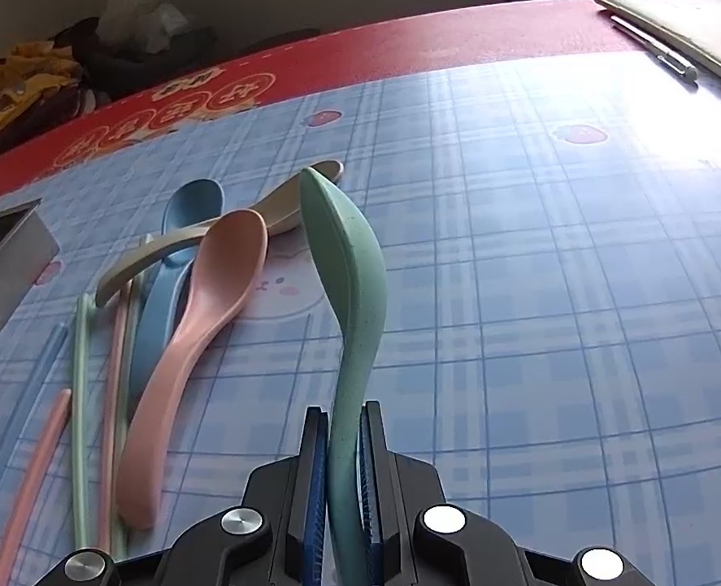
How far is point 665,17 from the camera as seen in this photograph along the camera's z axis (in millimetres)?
341

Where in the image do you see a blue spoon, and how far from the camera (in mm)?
[180,219], 261 mm

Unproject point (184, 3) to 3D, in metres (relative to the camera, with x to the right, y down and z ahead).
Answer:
(-0.459, -0.776, 1.122)

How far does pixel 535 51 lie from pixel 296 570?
1.322ft

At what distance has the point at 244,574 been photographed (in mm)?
67

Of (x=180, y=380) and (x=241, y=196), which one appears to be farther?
(x=241, y=196)

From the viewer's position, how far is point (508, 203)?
22.2 cm

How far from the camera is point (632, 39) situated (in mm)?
345

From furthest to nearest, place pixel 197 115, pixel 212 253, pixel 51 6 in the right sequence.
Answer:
pixel 51 6
pixel 197 115
pixel 212 253

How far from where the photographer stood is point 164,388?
16.6cm

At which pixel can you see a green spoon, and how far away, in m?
(353, 284), 0.119 m

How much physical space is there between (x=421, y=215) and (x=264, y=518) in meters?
0.177

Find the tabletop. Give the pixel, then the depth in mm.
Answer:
(633, 333), 154 mm

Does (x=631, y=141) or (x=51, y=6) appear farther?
(x=51, y=6)

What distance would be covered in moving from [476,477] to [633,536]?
50 mm

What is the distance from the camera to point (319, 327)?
0.641 feet

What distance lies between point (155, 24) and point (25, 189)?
0.706 metres

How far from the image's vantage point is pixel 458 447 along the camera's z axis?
0.144 m

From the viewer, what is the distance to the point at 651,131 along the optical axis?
239mm

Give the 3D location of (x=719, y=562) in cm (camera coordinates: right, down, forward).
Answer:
(9.7, 7.0, 9.3)

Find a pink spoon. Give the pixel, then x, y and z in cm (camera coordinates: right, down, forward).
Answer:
[195,333], at (-6.4, 1.6, 18.8)
